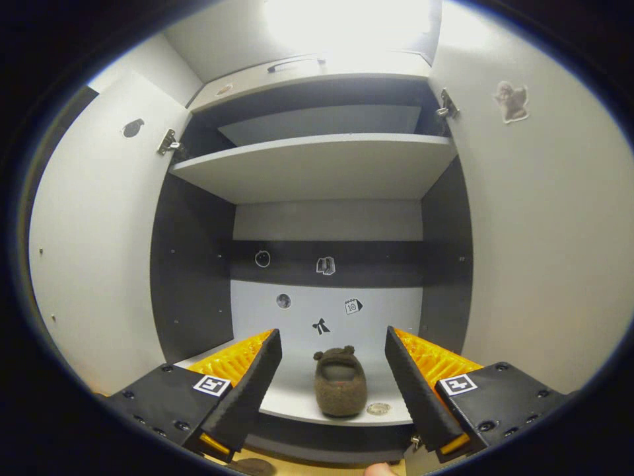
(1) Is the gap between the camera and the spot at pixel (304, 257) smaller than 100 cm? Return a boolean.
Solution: True
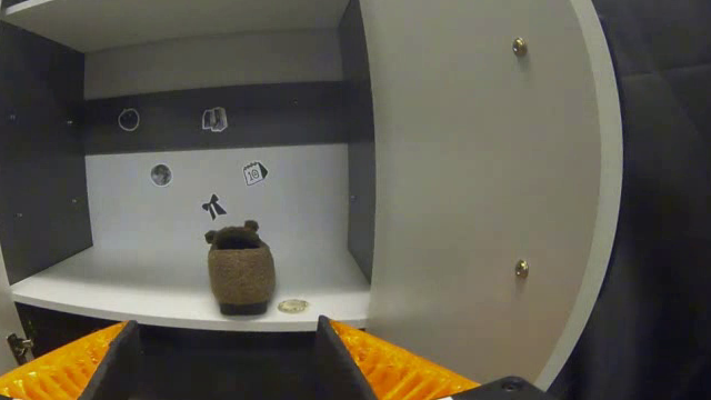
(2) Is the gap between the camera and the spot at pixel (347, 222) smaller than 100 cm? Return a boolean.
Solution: True
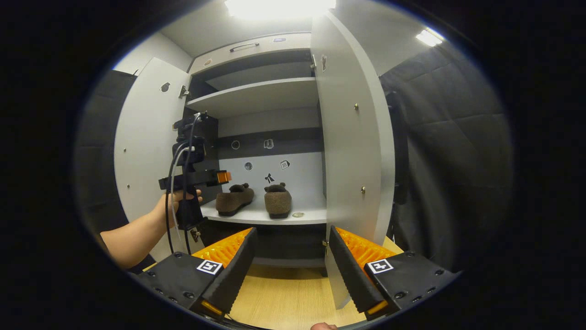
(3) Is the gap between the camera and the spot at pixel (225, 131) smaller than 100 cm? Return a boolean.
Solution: True
